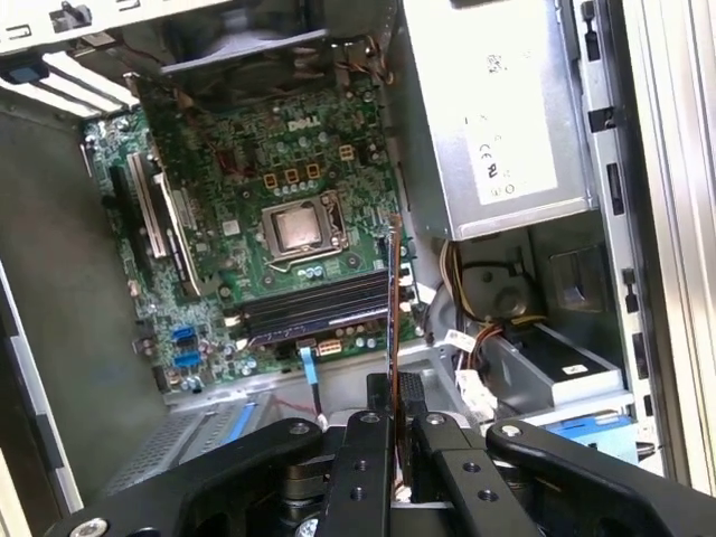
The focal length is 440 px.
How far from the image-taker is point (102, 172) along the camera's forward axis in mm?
371

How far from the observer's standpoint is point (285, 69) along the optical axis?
0.268 meters

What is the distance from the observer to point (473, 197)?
0.237m

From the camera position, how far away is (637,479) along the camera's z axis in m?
0.087

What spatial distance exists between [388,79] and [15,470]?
326 mm

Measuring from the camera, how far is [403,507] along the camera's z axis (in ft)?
0.284

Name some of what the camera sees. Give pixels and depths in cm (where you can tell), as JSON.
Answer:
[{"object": "ram", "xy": [393, 301]}, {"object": "square silver chip", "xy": [299, 228], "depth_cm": 37.5}]

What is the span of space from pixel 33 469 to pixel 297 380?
0.214 m

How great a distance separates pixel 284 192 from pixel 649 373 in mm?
284

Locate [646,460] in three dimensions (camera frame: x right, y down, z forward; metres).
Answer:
(0.164, 0.107, 0.249)

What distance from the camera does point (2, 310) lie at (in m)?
0.230

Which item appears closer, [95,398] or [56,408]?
[56,408]

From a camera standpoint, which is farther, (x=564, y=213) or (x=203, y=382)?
(x=203, y=382)

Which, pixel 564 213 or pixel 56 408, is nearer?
pixel 564 213

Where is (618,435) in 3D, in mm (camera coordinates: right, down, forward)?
(144, 91, 244)

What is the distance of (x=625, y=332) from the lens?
0.239 meters

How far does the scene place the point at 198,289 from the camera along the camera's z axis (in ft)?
1.048

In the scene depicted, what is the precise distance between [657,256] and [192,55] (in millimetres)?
266
